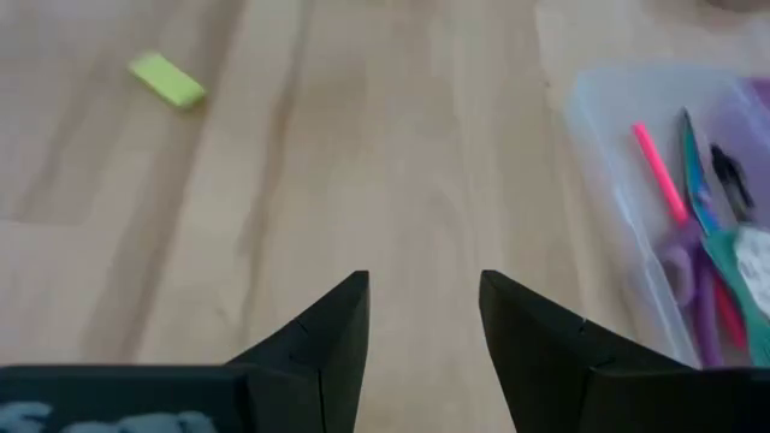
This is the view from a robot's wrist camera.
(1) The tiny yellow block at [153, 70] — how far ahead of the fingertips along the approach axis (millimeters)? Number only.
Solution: 162
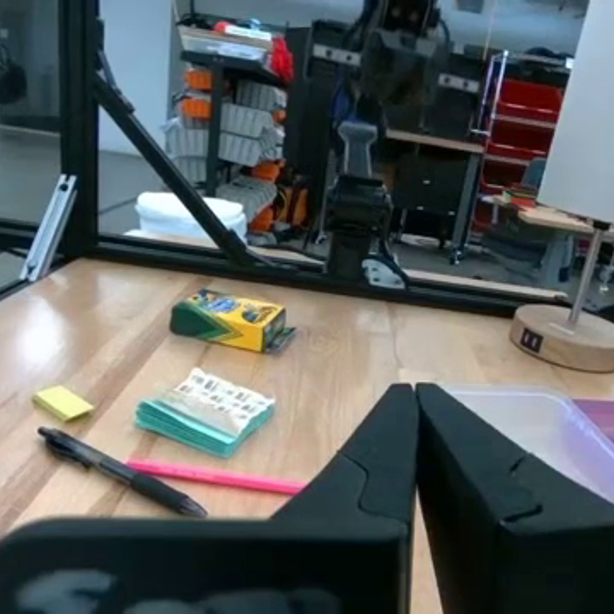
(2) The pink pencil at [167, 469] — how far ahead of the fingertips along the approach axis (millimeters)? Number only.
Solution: 203
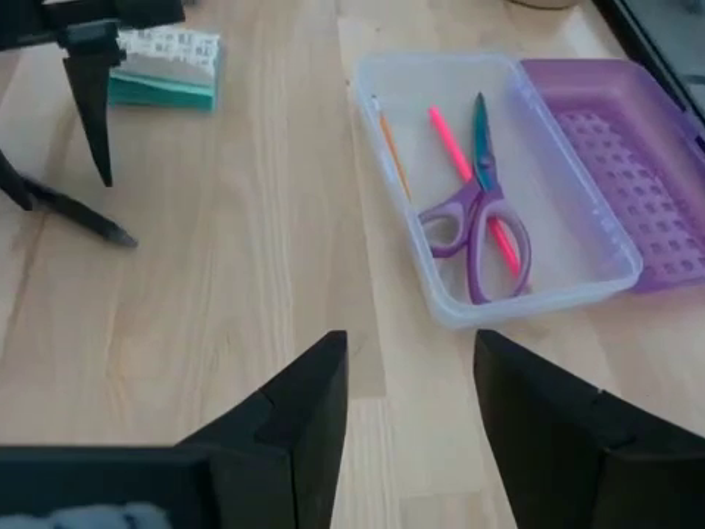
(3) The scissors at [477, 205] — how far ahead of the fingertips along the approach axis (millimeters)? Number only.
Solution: 209
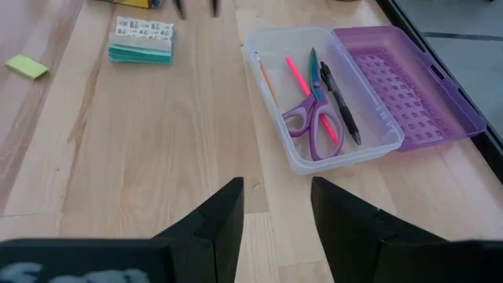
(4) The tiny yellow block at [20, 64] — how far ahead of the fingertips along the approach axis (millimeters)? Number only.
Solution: 215
